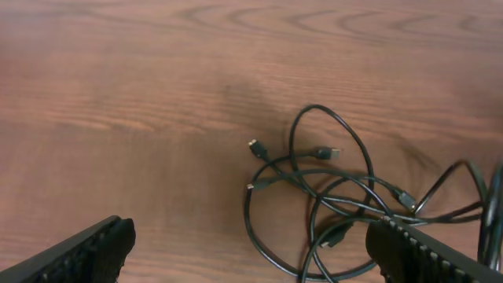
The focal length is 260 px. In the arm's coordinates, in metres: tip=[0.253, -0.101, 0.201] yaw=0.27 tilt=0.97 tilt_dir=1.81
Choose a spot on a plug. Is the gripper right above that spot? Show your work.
Plug: at (324, 152)
Where the gripper would land: (241, 266)
Gap right in the image ≈ 0.106 m
Gap up in the image ≈ 0.138 m
Image right, in the arm's axes = (cos(yaw), sin(yaw)) = (cos(0.27), sin(0.27)) = (0.964, 0.267)
Image up, in the arm's axes = (-sin(yaw), cos(yaw)) = (-0.267, 0.964)
Move = gap right * image right + gap up * image up = 0.106 * (0.964, 0.267) + 0.138 * (-0.267, 0.964) = (0.065, 0.161) m
Goal = tip + move = (0.253, -0.101) + (0.065, 0.161) = (0.318, 0.060) m
Distance to move = sqrt(0.065^2 + 0.161^2) = 0.174 m
Lined up (within 0.02 m)? 0.174 >= 0.02, so no
